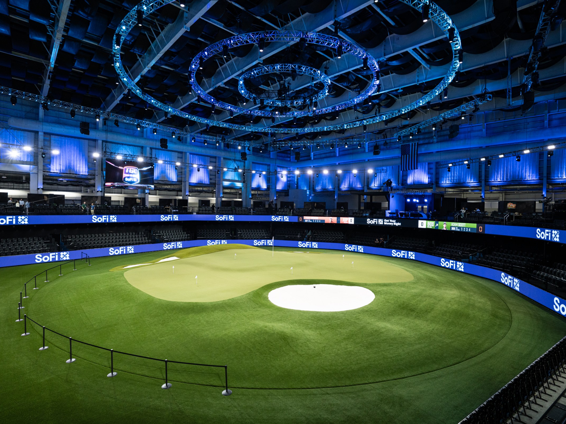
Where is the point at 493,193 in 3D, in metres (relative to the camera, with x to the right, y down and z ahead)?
(30.66, -2.73, 41.70)

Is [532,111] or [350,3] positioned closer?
[350,3]

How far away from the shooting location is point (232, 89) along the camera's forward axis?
90.7 feet

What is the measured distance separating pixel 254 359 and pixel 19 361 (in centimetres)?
879

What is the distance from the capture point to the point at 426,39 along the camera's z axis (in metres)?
17.7

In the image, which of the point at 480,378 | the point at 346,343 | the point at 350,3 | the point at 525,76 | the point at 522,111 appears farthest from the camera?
the point at 522,111

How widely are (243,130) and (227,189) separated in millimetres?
18379

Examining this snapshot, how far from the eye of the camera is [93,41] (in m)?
20.9

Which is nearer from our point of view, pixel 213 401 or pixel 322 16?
pixel 213 401

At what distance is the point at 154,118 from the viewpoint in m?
39.5

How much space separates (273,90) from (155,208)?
23579 millimetres

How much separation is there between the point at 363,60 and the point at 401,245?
26.0m

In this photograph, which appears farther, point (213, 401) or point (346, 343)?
point (346, 343)

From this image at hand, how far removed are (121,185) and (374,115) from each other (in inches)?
1282

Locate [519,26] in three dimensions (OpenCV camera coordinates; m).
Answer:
(13.86, -10.92, 16.79)

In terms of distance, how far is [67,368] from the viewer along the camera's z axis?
9.78 m

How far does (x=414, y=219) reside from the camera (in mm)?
34104

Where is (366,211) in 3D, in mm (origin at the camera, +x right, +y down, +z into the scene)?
(12837, -17, 43609)

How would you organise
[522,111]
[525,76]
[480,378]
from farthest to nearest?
[522,111] > [525,76] > [480,378]

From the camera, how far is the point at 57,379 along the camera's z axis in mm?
9088

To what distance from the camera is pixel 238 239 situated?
4529 centimetres

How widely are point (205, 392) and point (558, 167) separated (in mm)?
43786

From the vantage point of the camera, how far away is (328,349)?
1173cm
